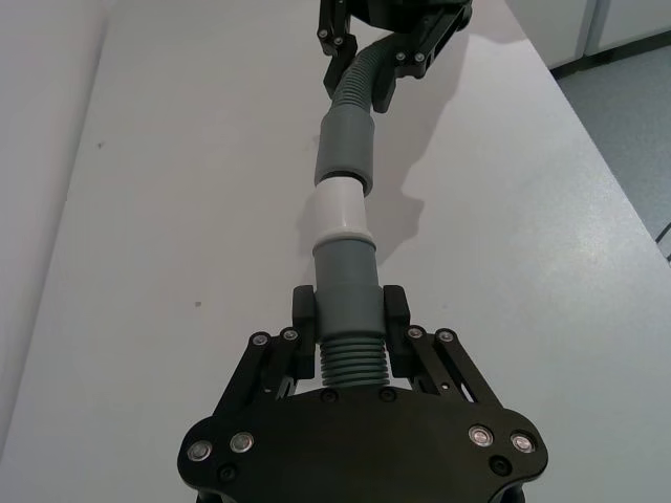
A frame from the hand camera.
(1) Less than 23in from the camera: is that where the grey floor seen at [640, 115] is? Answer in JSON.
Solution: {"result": false}
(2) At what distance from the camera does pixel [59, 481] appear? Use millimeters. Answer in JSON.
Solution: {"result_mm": 248}
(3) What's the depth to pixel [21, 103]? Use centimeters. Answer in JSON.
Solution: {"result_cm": 40.9}
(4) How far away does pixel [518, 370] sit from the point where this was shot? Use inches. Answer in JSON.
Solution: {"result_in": 9.1}
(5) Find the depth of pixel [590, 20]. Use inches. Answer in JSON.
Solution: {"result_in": 54.3}
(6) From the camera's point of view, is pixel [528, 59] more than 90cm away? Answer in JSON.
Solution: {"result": false}
